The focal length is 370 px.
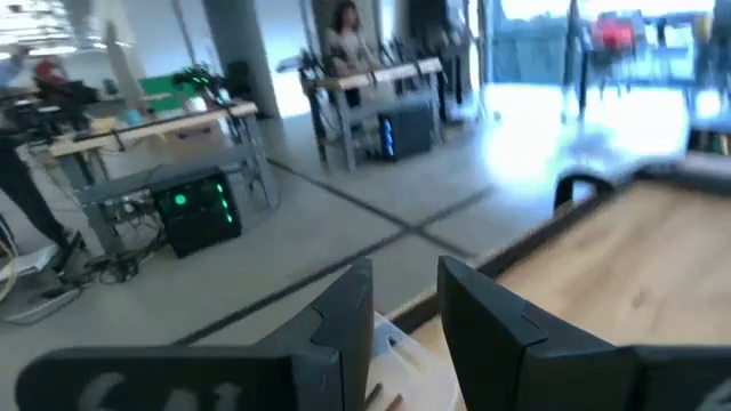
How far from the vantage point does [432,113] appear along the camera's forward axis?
12.610 feet

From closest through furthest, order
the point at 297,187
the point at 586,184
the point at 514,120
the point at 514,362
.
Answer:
the point at 514,362, the point at 586,184, the point at 297,187, the point at 514,120

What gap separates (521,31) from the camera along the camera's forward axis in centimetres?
446.1

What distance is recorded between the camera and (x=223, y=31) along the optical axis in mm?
5069

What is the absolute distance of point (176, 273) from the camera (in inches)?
91.30

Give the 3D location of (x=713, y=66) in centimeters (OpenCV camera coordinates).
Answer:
(325.3, -135.0, 346.8)

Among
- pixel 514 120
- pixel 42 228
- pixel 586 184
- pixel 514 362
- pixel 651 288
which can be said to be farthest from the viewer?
pixel 514 120

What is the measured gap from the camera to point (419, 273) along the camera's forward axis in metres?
1.980

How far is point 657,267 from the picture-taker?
0.490 meters

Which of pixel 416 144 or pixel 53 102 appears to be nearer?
pixel 53 102

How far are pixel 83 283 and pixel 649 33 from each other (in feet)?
17.407

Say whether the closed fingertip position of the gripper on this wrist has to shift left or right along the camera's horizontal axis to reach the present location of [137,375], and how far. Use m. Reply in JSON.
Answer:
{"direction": "left", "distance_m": 0.033}

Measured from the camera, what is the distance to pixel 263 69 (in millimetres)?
5187

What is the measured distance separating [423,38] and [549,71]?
163.6 centimetres

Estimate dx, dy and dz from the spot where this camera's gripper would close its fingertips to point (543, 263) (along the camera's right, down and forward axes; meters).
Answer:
(0.242, 0.059, 0.425)

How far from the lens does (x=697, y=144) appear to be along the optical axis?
1.836 metres

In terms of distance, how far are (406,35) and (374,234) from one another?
2700mm

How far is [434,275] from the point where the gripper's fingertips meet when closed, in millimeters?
1900

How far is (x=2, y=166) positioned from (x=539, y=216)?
340.1cm

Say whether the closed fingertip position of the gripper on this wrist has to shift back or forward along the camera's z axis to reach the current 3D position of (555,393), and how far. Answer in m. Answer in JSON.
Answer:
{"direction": "back", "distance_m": 0.060}

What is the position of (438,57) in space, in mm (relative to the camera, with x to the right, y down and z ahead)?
(791, -1746, 4239)

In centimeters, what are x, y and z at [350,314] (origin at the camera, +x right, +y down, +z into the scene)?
(-0.4, 2.0, 7.0)

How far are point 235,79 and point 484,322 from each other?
19.056ft

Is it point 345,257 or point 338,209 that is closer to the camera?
point 345,257

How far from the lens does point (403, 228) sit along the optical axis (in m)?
2.470

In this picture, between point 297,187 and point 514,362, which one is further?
point 297,187

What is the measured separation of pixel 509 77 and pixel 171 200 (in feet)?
13.742
